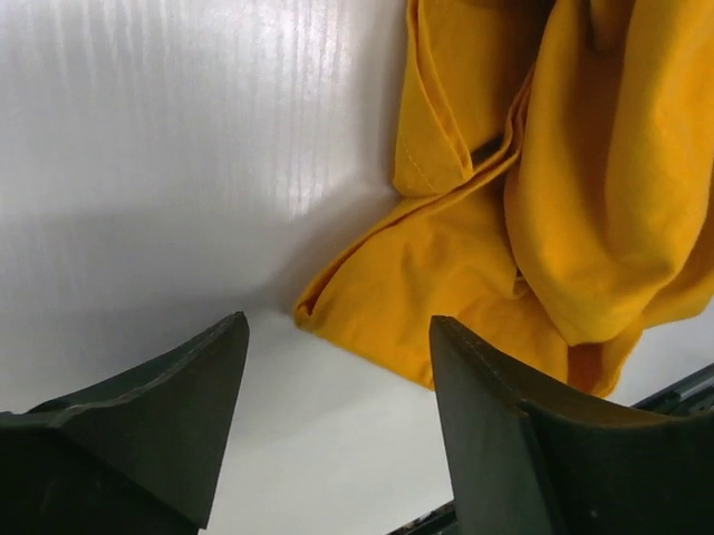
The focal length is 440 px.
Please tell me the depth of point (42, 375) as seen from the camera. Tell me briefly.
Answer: Along the camera's viewing axis, point (42, 375) is 12.3 centimetres out.
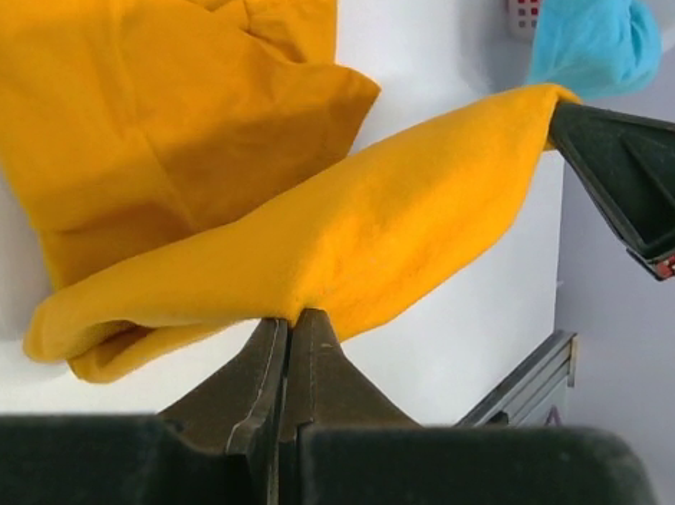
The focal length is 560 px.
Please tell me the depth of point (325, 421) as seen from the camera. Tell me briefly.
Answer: Along the camera's viewing axis, point (325, 421) is 7.6 centimetres out.
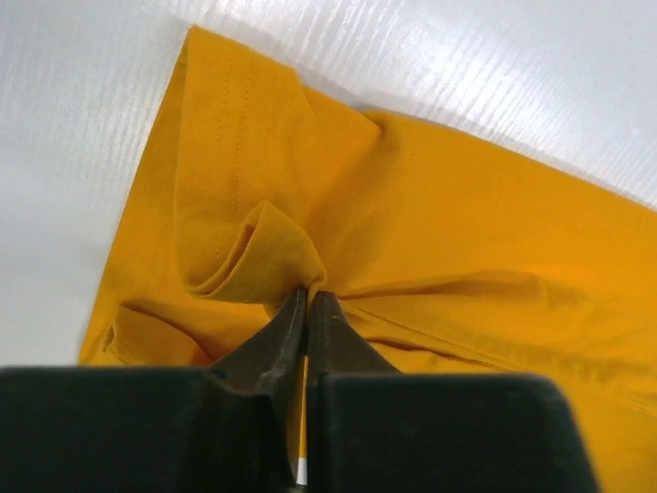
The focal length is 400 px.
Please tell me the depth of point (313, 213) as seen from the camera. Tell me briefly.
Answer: Along the camera's viewing axis, point (313, 213) is 17.7 centimetres out.
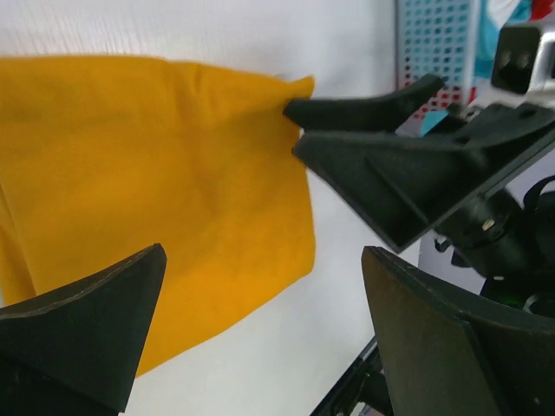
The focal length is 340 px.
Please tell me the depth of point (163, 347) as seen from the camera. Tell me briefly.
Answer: Along the camera's viewing axis, point (163, 347) is 25.1 centimetres out.
